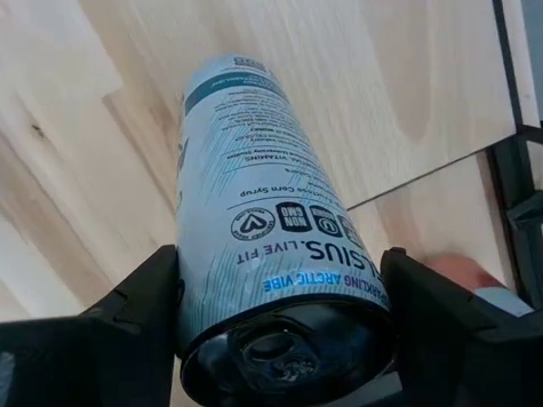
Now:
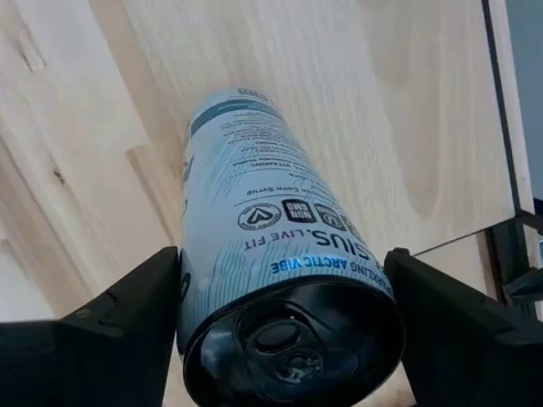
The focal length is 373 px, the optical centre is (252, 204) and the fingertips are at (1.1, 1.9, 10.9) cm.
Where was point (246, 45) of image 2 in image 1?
out of view
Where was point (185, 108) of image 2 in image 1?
[158, 49]
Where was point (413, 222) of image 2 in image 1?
[404, 146]
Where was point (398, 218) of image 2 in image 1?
[388, 143]
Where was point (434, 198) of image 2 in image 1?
[426, 118]
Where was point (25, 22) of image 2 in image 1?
out of view
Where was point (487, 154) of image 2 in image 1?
[484, 69]
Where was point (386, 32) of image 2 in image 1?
out of view
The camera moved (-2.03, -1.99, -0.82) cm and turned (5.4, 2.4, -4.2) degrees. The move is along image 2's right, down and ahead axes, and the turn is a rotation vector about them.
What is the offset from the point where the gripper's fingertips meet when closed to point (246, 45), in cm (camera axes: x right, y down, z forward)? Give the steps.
Match in image 1: out of view, so can't triangulate
Depth ≈ 21.5 cm
Right of the camera = (x − centre x) × depth / focal length = (246 − 252) × 21.5 / 373 = -0.3 cm
Down from the camera = (y − centre y) × depth / focal length = (45 − 204) × 21.5 / 373 = -9.2 cm
Offset = (right, down, depth) − fingertips = (-0.3, -9.2, 21.5) − (1.1, 1.9, 10.9) = (-1.4, -11.1, 10.6) cm
Between the fingers? no
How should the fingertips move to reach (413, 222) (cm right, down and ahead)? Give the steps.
Match in image 1: (404, 146)
Lens distortion: small
Without the rotation = (404, 146) rotated by (-5.4, -2.4, 4.2) degrees = (387, 193)
Shift in y = 193 − 222 = -29 px
Pixels from centre = 193 − 204 = -11 px
Depth = (focal length × move down − pixels from centre × move ahead) / shift = (373 × (-1.99) − (-11) × (-0.82)) / (-29) = (-742.27 − 9.02) / (-29) = -751.29 / (-29) = 25.9 cm
Right of the camera = (x − centre x) × depth / focal length = (413 − 252) × 25.9 / 373 = 11.2 cm
Down from the camera = (y − centre y) × depth / focal length = (222 − 204) × 25.9 / 373 = 1.2 cm
Offset = (right, down, depth) − fingertips = (11.2, 1.2, 25.9) − (1.1, 1.9, 10.9) = (10.1, -0.7, 15.0) cm
Between the fingers? no
